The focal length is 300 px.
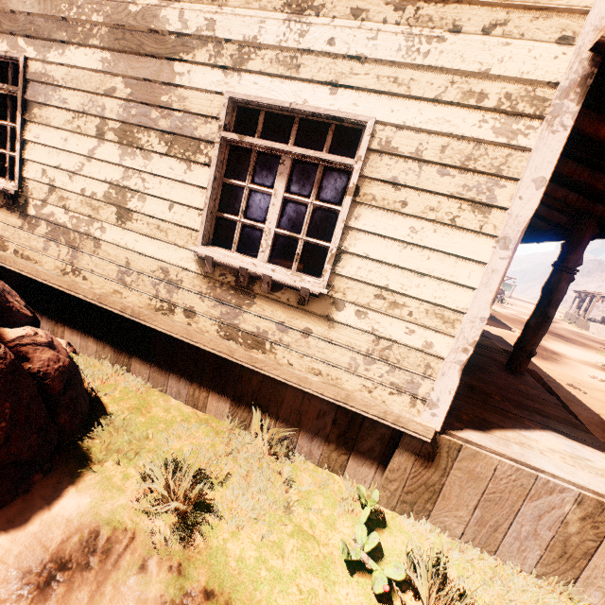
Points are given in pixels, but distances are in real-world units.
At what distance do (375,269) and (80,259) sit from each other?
3.47 meters

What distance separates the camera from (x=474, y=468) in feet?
8.81

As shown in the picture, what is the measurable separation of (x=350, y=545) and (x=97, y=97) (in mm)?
4997

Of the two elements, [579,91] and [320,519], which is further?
[320,519]

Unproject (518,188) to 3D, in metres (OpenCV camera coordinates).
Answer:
(1.61, -0.85, 2.26)

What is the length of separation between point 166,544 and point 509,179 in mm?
3616

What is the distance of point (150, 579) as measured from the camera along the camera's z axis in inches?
77.3

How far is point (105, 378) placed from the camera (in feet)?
12.0

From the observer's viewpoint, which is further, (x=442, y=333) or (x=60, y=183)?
(x=60, y=183)

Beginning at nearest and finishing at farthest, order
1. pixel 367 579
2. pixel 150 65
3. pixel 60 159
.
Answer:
1. pixel 367 579
2. pixel 150 65
3. pixel 60 159

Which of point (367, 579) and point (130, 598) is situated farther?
point (367, 579)

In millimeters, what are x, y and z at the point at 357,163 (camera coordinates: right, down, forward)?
(463, -1167, 2531)

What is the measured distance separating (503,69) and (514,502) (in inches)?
137

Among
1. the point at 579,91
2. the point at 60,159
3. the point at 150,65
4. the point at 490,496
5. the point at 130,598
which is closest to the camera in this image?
the point at 130,598

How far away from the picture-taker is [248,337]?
10.4 feet

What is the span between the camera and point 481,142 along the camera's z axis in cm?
230

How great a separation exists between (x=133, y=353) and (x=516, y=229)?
4198 millimetres

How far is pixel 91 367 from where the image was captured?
12.2 ft

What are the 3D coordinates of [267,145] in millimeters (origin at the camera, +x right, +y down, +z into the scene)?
(-311, -1418, 2725)

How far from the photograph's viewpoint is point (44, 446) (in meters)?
2.38

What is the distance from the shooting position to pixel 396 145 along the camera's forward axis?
2.46 m

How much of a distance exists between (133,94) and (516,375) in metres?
6.47

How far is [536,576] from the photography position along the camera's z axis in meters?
2.68
